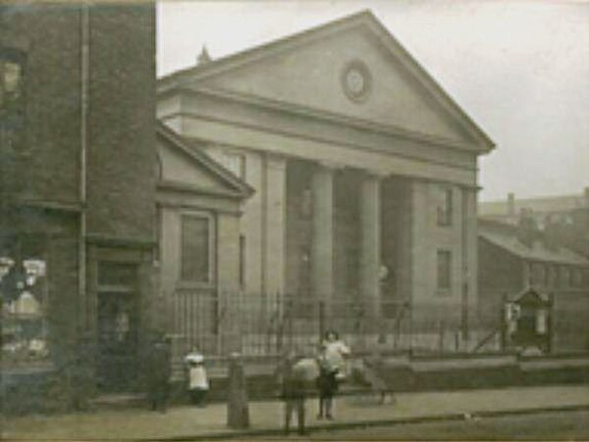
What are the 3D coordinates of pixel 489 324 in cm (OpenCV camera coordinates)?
(603, 322, 3145)

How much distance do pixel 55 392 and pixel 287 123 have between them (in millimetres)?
19461

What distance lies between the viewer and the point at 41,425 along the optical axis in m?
16.9

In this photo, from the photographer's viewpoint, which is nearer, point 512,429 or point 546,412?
point 512,429

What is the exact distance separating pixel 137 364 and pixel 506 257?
96.1 ft

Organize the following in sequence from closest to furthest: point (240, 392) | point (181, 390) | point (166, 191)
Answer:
point (240, 392) < point (181, 390) < point (166, 191)

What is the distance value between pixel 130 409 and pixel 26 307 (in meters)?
3.07

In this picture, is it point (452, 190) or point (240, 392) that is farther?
point (452, 190)

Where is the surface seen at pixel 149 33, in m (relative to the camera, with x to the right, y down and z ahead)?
(-2.99, -3.88, 21.02)

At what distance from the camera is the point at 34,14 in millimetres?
18516

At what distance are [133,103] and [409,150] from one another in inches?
886

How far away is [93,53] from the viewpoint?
65.1 ft

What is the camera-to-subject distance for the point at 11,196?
18.2m

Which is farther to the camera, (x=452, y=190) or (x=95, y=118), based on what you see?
(x=452, y=190)

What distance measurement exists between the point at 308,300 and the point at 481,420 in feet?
45.9

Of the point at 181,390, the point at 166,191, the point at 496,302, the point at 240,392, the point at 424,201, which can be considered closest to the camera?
the point at 240,392

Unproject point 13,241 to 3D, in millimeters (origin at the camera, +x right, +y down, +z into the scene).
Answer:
(-5063, 371, 18297)

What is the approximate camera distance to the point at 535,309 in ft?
95.2

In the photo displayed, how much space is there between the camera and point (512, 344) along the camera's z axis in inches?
1131

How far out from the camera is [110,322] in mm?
20484

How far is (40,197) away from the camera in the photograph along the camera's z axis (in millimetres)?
18766

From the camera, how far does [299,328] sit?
88.1 ft

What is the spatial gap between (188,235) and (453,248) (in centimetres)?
2020
